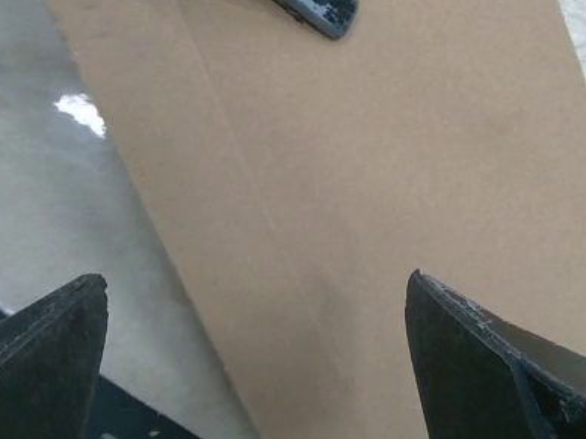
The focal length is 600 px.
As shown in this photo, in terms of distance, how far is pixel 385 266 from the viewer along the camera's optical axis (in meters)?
0.192

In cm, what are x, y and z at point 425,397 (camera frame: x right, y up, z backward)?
(2.9, -4.0, -13.4)

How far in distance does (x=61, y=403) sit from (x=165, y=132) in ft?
0.262

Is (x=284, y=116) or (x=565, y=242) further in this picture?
(x=565, y=242)

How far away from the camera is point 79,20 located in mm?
153

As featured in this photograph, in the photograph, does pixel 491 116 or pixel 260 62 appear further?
pixel 491 116

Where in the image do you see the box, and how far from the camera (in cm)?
[399, 193], 19.1 cm

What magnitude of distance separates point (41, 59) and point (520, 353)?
0.677ft

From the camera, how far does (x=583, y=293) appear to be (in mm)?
221

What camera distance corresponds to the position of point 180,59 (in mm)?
160

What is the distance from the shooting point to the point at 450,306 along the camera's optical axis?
0.120 meters

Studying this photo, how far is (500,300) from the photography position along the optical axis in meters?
0.209

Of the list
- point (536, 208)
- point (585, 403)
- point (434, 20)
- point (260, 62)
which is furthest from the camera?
point (536, 208)

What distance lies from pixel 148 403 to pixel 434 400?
12.7cm

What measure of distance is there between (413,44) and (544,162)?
0.068 m

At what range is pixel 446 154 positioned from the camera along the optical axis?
7.78 inches

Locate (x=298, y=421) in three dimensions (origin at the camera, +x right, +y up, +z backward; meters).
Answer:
(0.002, -0.064, -0.190)

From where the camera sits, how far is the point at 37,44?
0.746 feet
